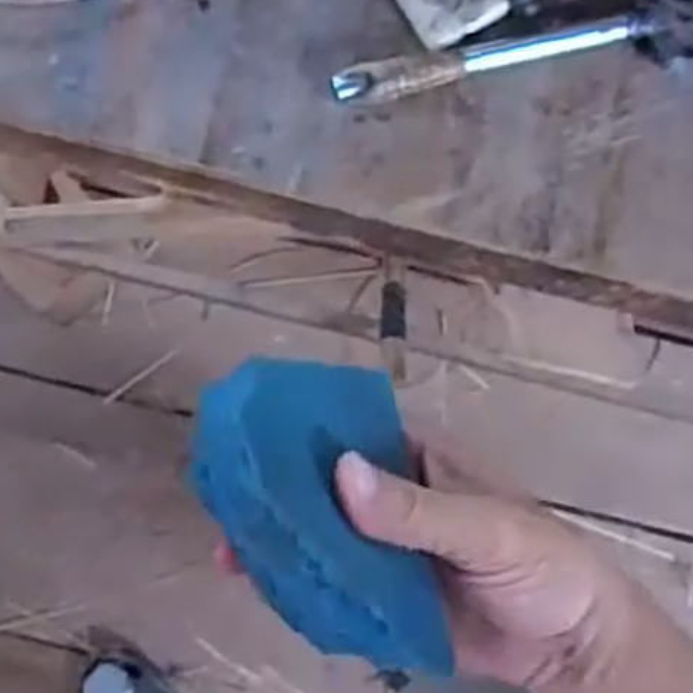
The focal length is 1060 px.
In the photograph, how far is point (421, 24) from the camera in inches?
26.48

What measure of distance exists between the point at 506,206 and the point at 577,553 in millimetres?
324

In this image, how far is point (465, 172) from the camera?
67.3 centimetres

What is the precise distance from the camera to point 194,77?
0.658 meters

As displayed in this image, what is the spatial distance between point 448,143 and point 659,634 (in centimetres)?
36.2

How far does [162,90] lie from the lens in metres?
0.651

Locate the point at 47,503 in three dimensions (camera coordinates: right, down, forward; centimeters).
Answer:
(-36.6, 18.9, 130.1)

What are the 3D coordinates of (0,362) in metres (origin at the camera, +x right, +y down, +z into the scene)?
(-0.423, 0.017, 1.285)

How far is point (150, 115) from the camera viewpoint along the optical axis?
645mm

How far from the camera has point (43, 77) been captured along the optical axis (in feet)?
2.115

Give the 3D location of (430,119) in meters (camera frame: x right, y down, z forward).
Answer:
(0.054, -0.148, 0.679)

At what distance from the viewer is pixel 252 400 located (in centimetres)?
36.4

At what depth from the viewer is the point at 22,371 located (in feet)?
4.241

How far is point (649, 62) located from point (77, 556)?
91.7cm

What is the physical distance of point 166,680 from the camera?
1.278 metres

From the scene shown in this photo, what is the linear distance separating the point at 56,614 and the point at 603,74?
0.926 m
